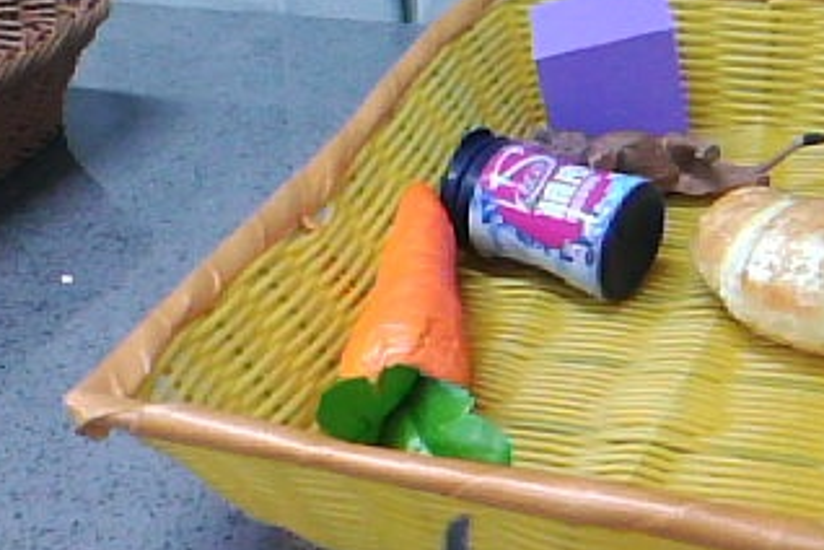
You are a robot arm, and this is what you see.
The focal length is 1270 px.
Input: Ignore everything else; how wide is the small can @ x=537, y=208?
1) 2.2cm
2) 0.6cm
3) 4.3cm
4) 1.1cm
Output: 3
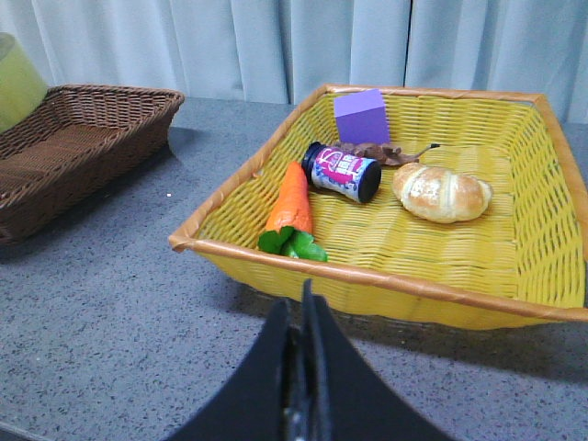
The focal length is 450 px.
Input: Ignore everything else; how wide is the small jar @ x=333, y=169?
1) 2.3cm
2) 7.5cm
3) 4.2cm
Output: 3
